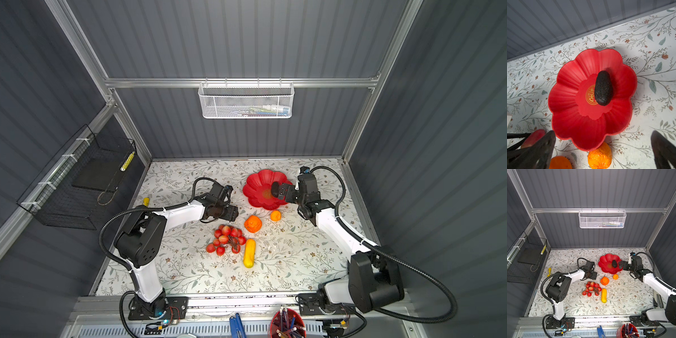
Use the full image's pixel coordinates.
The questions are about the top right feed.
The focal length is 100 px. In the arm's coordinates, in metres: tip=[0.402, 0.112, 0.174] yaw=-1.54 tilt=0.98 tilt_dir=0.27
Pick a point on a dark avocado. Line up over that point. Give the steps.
Dark avocado: at (603, 88)
Where the gripper would land: (624, 134)
Error right in the image ≈ -0.036 m
Error up in the image ≈ 0.096 m
Image right, in the arm's axes = (cos(yaw), sin(yaw)) = (cos(-1.54), sin(-1.54)) = (0.031, -1.000)
Image up, in the arm's axes = (-sin(yaw), cos(yaw)) = (1.000, 0.031)
Move = error right × image right + error up × image up = -0.036 × (0.031, -1.000) + 0.096 × (1.000, 0.031) = (0.095, 0.039) m
Goal = tip + move = (0.402, 0.112) + (0.095, 0.039) = (0.497, 0.151) m
Distance to move = √(0.095² + 0.039²) = 0.103 m
Lined up already (within 0.02 m)? 0.103 ≥ 0.02, so no
